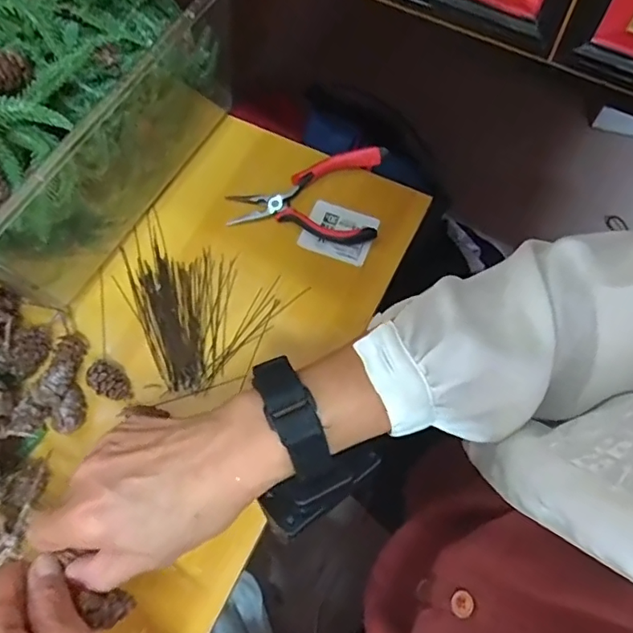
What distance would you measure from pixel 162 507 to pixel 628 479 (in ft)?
0.685

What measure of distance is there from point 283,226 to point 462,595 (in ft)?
1.006

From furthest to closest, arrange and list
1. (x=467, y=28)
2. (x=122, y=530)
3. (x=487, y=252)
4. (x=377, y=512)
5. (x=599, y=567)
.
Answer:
(x=487, y=252), (x=377, y=512), (x=467, y=28), (x=122, y=530), (x=599, y=567)

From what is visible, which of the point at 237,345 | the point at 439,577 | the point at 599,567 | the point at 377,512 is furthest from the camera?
the point at 377,512

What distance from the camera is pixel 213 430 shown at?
28.1 centimetres

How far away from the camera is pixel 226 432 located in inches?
10.97

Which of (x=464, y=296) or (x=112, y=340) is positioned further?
(x=112, y=340)

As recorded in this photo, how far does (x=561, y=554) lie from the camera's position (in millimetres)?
250

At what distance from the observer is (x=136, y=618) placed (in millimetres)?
370

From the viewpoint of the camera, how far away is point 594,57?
32.7 centimetres

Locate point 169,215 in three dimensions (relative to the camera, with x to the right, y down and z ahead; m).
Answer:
(-0.129, -0.088, 0.476)

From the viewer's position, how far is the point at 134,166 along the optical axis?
17.12 inches

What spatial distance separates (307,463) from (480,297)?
0.421 feet

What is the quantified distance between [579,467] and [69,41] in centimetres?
39.6

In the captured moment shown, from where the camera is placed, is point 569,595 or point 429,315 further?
point 429,315

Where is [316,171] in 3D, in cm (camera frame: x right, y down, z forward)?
(0.0, -12.6, 47.2)

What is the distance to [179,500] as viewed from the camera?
269 millimetres

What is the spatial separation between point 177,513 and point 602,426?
8.18 inches

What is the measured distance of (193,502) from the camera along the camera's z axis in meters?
0.270

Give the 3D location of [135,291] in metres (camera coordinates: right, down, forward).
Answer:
(-0.150, -0.021, 0.451)

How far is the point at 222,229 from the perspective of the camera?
47.0 centimetres

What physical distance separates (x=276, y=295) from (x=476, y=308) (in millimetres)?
199

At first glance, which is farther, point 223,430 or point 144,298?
point 144,298
